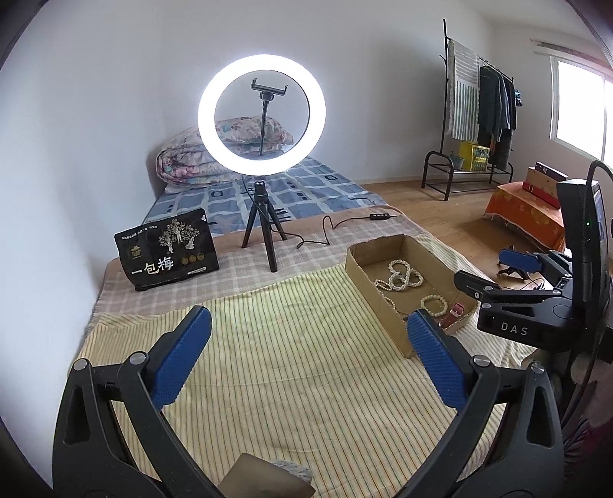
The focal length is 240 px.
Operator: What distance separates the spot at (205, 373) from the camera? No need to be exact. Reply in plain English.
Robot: The estimated depth of the spot at (205, 373) from the camera is 30 centimeters.
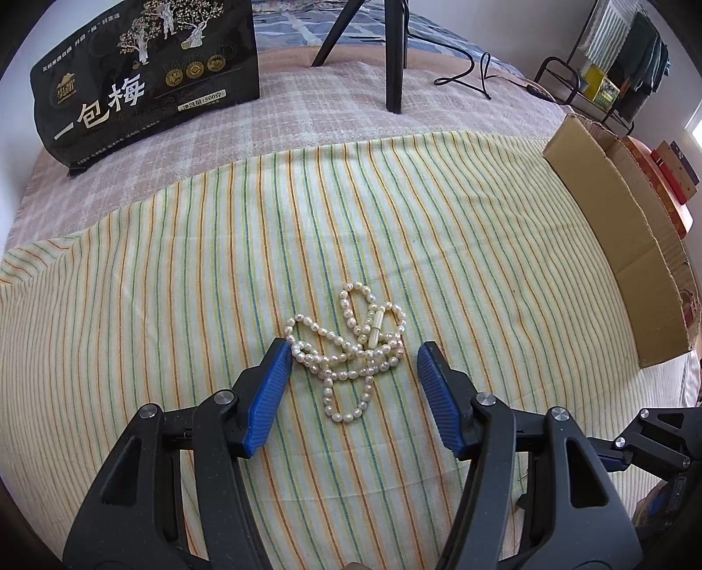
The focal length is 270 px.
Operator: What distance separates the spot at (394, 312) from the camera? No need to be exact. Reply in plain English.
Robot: The estimated depth of the spot at (394, 312) from the camera is 13 centimeters.
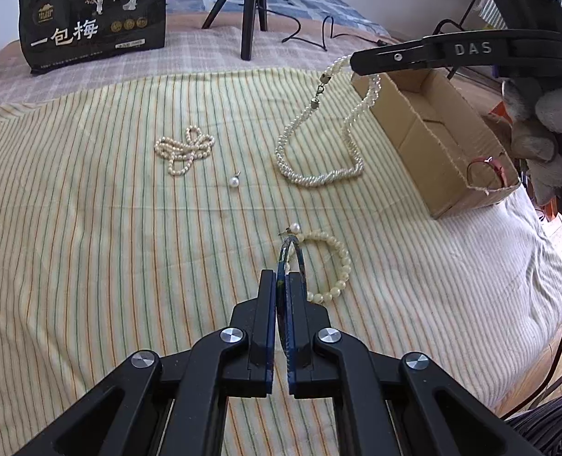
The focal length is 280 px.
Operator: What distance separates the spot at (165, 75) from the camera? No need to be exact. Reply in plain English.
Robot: The estimated depth of the spot at (165, 75) from the camera is 30 centimeters.
